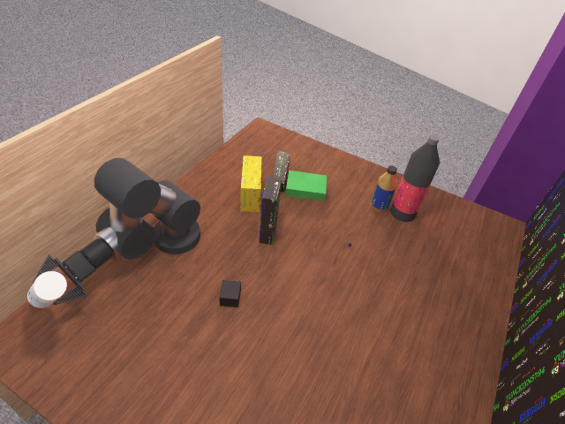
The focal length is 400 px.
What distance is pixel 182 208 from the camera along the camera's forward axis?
1073mm

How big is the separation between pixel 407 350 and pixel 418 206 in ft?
1.605

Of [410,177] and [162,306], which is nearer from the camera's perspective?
[162,306]

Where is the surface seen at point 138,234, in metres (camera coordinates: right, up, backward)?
(-0.374, -0.058, -1.036)

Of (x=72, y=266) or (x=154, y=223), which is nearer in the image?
(x=72, y=266)

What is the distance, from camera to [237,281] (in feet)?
3.544

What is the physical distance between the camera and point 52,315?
1.008 metres

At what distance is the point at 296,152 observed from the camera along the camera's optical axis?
1.583 meters

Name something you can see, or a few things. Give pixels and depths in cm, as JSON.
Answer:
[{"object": "box", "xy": [306, 185], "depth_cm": 139.0}, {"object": "bottle", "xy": [384, 190], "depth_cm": 130.9}]

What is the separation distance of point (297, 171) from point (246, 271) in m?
0.454

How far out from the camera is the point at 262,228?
1187 millimetres

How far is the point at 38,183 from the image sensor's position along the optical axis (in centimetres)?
114.3

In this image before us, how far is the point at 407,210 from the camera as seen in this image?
1.319 metres

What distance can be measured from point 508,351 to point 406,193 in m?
0.521

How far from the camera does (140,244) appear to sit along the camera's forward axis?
3.490ft

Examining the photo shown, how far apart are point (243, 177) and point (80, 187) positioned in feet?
1.716

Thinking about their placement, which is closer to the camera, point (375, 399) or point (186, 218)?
point (375, 399)

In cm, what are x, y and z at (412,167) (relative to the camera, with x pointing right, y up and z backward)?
(39.7, 13.6, -121.9)
